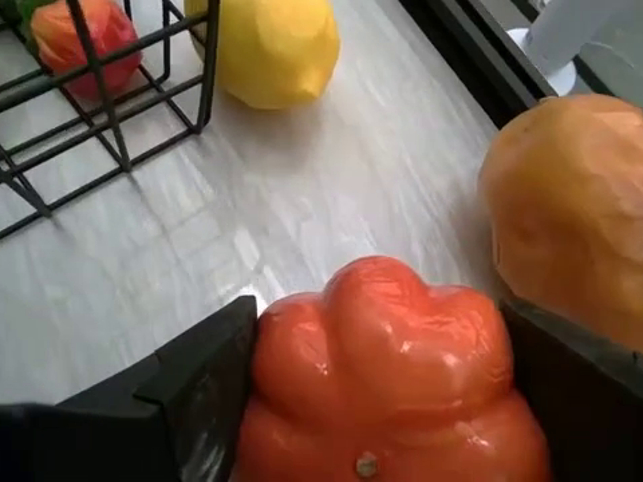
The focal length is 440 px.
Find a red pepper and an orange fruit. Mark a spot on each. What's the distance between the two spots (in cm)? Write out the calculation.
Red pepper: at (382, 368), depth ≈ 8.5 cm
Orange fruit: at (608, 220), depth ≈ 13.6 cm
Difference across the image ≈ 8.2 cm
Depth difference = 13.6 - 8.5 = 5.1 cm
Total distance = √(difference across the image² + depth difference²) = √(8.2² + 5.1²) = 9.7 cm
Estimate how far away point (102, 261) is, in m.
0.15
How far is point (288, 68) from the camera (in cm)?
16.0
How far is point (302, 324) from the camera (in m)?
0.09
